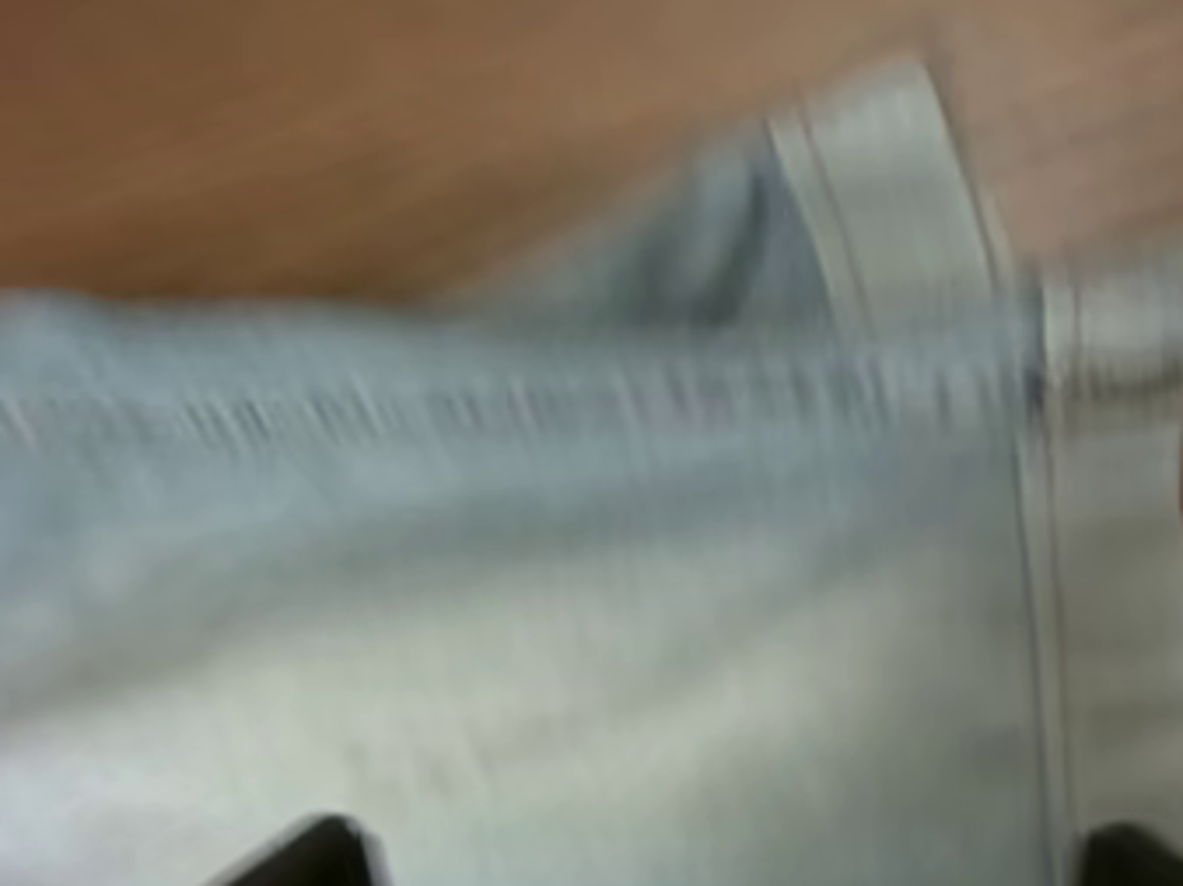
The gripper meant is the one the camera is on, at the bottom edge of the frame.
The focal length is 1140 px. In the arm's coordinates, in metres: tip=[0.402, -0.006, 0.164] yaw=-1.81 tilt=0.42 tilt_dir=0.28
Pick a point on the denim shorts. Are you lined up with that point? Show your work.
Denim shorts: pixel (635, 572)
Going straight down, the gripper lands at: (885, 569)
Offset right in the picture: about -0.058 m
Offset up in the picture: about -0.003 m
Picture right, in the arm's axes = (cos(yaw), sin(yaw)) = (cos(-1.81), sin(-1.81)) = (-0.237, -0.972)
Picture up, in the arm's axes = (-sin(yaw), cos(yaw)) = (0.972, -0.237)
Move = offset right * picture right + offset up * picture up = -0.058 * (-0.237, -0.972) + (-0.003) * (0.972, -0.237) = (0.011, 0.057) m
Target = tip + move = (0.402, -0.006) + (0.011, 0.057) = (0.413, 0.051) m
Length of the move = sqrt(0.011^2 + 0.057^2) = 0.058 m
Lined up (within 0.02 m)? 0.058 >= 0.02, so no
